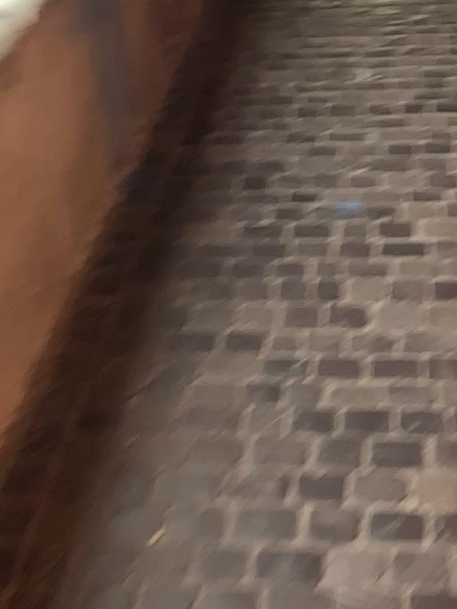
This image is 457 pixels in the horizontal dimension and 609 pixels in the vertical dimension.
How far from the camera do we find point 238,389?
2.37 metres

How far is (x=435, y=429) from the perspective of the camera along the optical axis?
86.9 inches

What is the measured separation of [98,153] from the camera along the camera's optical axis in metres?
3.00

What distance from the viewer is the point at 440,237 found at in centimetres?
280

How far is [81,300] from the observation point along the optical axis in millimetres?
2735

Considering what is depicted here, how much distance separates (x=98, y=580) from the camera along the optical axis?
1.97 m

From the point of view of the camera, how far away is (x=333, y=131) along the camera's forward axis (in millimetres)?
3364

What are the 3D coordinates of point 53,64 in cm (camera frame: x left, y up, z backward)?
(38, 53, -266)

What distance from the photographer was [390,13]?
13.6 feet

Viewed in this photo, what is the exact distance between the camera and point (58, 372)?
8.23 ft
